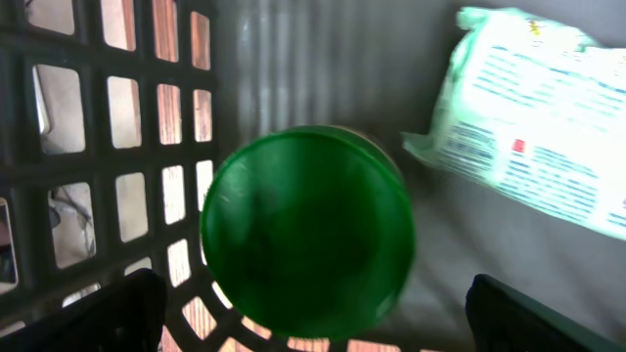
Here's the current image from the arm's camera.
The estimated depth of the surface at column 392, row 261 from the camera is 8.9 cm.
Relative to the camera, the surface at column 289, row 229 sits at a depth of 9.4 cm.
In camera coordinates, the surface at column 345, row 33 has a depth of 16.2 cm.
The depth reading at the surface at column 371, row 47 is 16.0 cm.
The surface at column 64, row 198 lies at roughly 9.8 cm from the camera.
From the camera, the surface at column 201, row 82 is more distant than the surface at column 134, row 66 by 3.8 cm.
